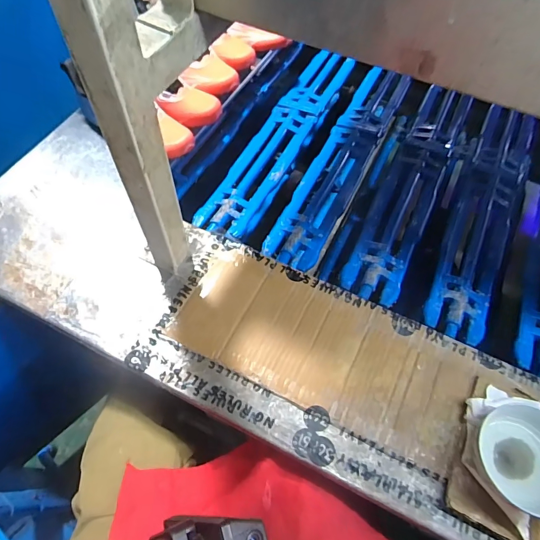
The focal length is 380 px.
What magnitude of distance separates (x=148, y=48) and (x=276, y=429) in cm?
41.9

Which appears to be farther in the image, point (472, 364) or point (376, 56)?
point (472, 364)

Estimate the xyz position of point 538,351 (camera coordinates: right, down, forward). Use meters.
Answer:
(0.396, 0.122, 0.555)

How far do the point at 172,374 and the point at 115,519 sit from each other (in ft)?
0.64

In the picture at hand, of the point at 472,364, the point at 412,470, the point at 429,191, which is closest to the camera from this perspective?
the point at 412,470

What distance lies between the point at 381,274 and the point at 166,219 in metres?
0.35

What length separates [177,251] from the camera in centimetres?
53.0

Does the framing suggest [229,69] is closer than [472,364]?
No

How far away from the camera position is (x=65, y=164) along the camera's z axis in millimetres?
664

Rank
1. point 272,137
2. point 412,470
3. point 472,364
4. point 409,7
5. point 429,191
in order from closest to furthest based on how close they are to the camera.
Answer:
1. point 409,7
2. point 412,470
3. point 472,364
4. point 429,191
5. point 272,137

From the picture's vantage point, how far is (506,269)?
833mm

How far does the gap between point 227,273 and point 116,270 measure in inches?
6.47

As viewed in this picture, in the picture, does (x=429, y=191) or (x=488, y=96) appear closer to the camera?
(x=488, y=96)

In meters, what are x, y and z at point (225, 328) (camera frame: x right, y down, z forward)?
(-0.062, 0.082, 0.514)

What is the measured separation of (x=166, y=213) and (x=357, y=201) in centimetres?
62.1

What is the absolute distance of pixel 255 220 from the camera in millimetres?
891

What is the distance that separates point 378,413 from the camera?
0.46 m

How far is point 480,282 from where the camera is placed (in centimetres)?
63.5

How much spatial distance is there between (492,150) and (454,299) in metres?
0.40

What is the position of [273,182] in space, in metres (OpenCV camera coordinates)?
(0.005, -0.165, 0.733)

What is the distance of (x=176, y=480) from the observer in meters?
0.51

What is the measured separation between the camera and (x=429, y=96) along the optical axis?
884mm

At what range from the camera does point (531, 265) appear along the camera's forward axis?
0.66 m
